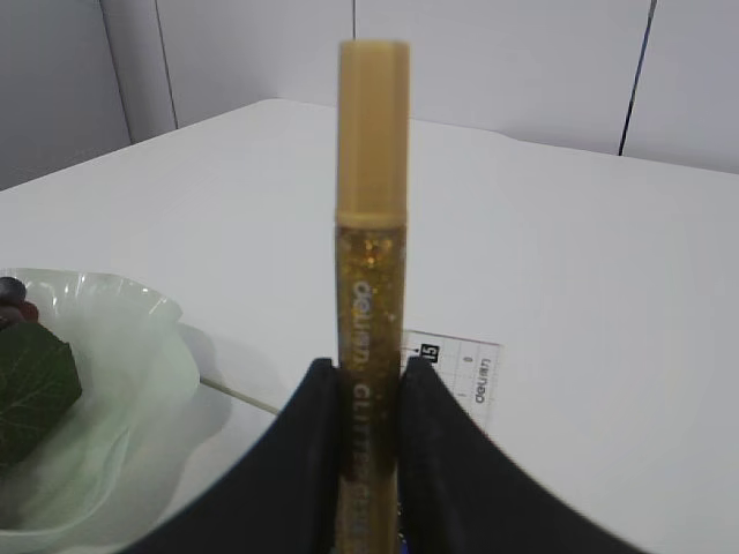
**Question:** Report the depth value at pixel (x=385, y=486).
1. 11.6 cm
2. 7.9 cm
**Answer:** 1. 11.6 cm

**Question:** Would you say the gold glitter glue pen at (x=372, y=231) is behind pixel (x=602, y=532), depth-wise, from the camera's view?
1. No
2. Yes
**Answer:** 2. Yes

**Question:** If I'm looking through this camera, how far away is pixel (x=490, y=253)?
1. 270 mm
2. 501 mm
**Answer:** 2. 501 mm

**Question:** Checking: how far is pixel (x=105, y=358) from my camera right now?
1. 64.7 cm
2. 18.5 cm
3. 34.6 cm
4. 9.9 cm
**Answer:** 3. 34.6 cm

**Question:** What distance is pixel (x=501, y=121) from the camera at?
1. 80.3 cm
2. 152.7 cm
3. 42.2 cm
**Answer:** 1. 80.3 cm

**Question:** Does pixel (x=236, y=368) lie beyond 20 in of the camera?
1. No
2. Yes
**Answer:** 1. No

